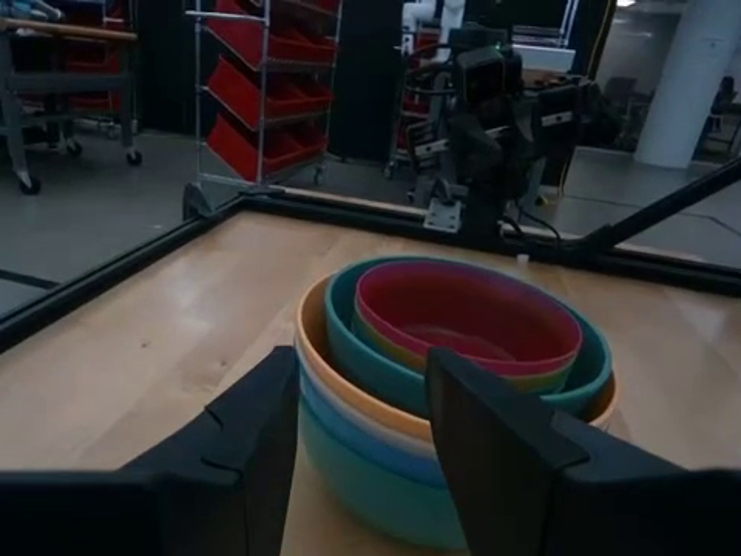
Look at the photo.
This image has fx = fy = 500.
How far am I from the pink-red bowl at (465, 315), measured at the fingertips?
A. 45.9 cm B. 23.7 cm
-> B
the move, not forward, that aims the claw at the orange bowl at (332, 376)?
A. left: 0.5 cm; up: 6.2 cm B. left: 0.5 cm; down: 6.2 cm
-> B
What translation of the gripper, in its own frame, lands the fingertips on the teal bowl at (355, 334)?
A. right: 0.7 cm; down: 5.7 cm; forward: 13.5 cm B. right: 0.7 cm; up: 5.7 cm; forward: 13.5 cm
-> A
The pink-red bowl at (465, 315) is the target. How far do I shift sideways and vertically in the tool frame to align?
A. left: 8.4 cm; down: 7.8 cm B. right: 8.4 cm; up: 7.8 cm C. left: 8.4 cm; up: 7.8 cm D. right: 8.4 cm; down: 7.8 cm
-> D
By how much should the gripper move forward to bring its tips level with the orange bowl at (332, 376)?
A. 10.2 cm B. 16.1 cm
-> A
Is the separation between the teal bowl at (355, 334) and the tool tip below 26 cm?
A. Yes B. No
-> A
